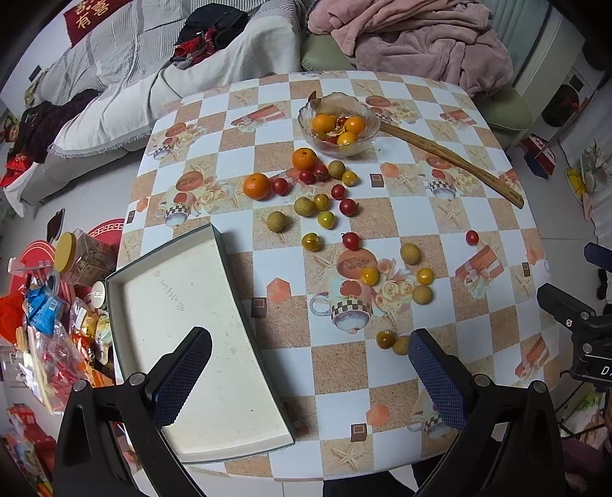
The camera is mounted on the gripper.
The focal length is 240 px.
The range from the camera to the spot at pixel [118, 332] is 24.8 cm.
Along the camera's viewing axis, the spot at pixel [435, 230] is 30.6 cm out.
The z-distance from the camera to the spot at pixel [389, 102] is 38.5 cm.
